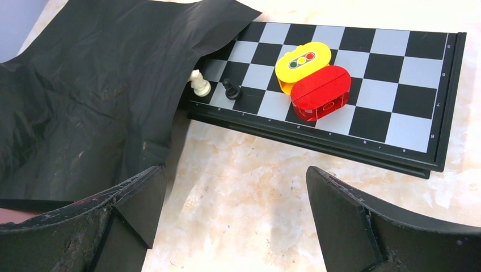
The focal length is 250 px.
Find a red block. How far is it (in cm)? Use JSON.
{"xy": [319, 93], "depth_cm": 25.5}
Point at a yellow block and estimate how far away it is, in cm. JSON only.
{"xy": [301, 62], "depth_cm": 27.3}
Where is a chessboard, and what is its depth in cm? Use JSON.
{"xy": [386, 131], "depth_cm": 25.2}
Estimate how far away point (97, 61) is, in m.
0.492
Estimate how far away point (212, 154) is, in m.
0.349
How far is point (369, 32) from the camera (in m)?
0.296
